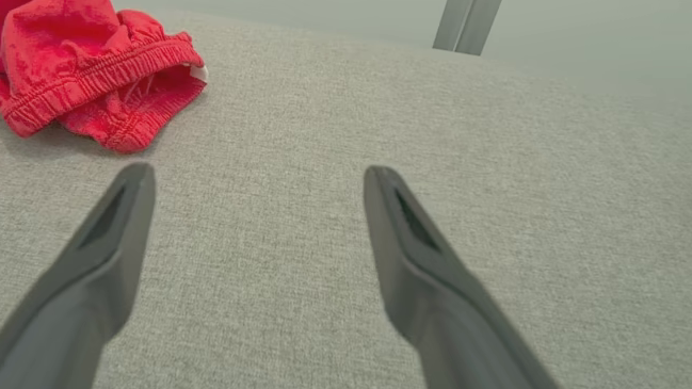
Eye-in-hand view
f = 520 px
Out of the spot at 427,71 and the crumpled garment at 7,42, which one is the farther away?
spot at 427,71

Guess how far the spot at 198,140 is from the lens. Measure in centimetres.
30.2

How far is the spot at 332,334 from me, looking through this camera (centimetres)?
22.6

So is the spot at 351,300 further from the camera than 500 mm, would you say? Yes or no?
no

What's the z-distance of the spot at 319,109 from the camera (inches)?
14.0

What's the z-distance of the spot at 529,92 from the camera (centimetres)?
45.1

